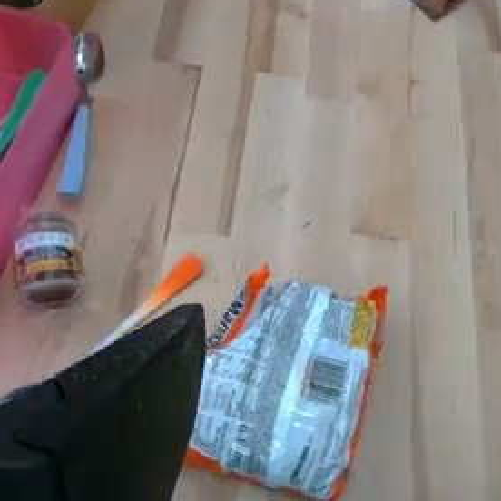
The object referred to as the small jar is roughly 59 millimetres long.
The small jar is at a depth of 359 millimetres.
